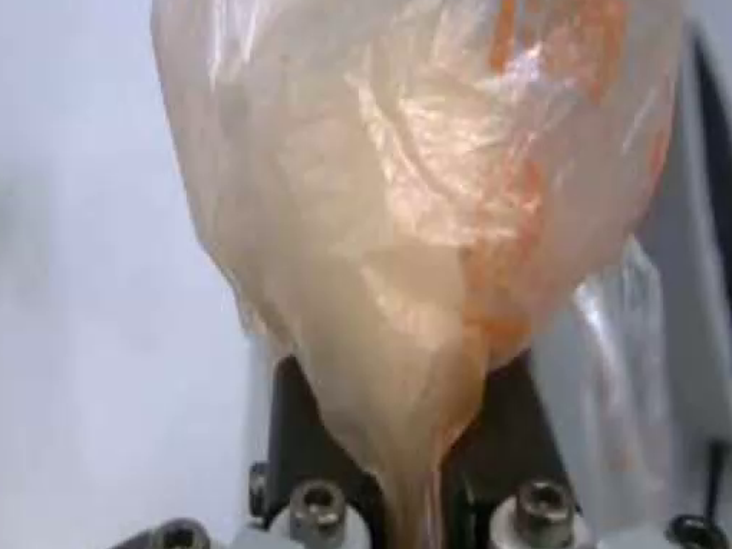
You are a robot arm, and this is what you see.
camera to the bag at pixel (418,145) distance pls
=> About 0.109 metres.
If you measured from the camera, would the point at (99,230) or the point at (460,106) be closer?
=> The point at (460,106).
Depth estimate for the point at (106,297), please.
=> About 0.671 metres.
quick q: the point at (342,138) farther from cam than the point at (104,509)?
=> Nope.
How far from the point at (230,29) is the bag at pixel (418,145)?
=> About 0.036 metres.
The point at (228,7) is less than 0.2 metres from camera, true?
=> Yep.
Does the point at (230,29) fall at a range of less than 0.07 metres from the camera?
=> Nope.
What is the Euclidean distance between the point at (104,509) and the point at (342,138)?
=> About 0.632 metres.
